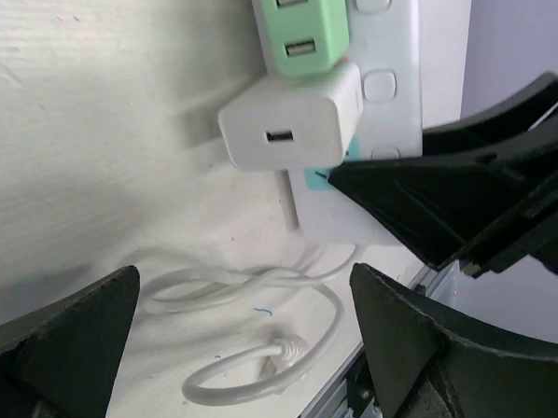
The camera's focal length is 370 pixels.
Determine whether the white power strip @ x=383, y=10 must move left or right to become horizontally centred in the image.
left

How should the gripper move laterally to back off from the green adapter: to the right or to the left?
left

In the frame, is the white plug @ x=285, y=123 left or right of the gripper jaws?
right

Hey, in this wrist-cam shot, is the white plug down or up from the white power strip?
down

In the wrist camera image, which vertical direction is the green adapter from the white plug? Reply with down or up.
up

